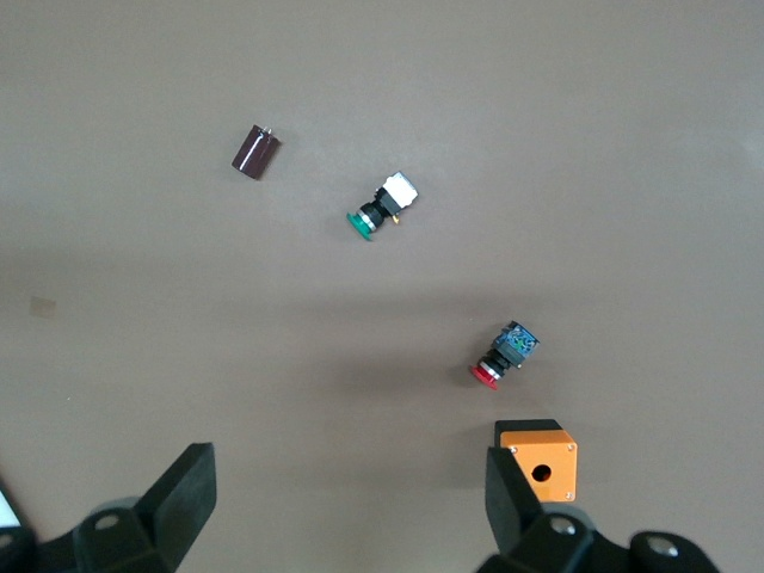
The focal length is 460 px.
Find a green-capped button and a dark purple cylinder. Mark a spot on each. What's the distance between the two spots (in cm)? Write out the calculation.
Green-capped button: at (382, 205), depth ≈ 50.5 cm
Dark purple cylinder: at (254, 152), depth ≈ 49.7 cm
Offset across the image ≈ 14.9 cm
Depth offset = 50.5 − 49.7 = 0.8 cm
Straight-line distance = √(offset across the image² + depth offset²) = √(14.9² + 0.8²) = 14.9 cm
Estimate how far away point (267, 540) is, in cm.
59.4
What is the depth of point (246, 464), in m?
0.578
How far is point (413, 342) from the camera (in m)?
0.553
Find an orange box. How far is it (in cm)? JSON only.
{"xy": [540, 462], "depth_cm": 51.0}
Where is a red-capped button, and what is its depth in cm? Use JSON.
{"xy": [504, 355], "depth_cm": 52.6}
